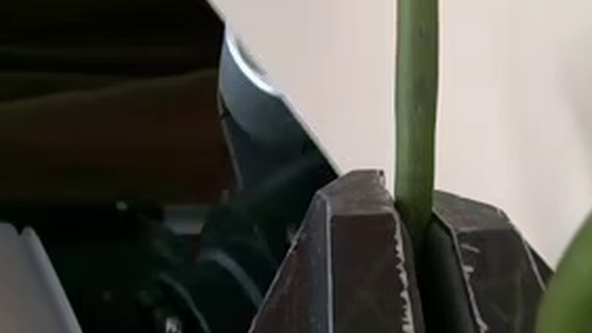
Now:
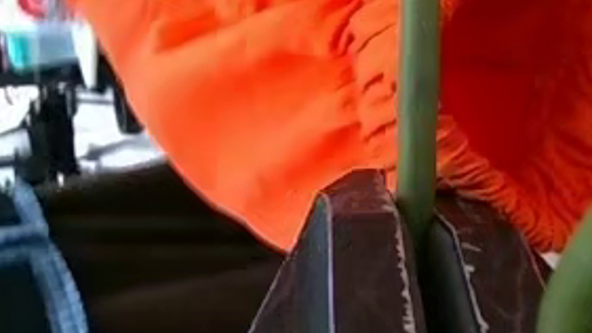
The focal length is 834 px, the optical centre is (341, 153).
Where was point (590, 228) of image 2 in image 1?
on the gripper
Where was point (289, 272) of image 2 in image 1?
on the gripper
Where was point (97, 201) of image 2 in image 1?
out of view
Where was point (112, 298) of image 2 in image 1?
out of view
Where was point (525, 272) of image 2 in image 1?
on the gripper
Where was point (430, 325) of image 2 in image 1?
on the gripper
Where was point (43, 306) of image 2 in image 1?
out of view
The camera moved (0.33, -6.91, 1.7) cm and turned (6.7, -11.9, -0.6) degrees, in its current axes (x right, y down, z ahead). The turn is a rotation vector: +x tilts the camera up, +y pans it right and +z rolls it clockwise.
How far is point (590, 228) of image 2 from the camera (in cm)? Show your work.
Same point in image 1: it moves with the camera, so can't triangulate
Depth by eye ≈ 5.7 cm
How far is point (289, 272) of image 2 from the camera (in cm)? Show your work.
Same point in image 1: it moves with the camera, so can't triangulate
Depth by eye ≈ 7.4 cm
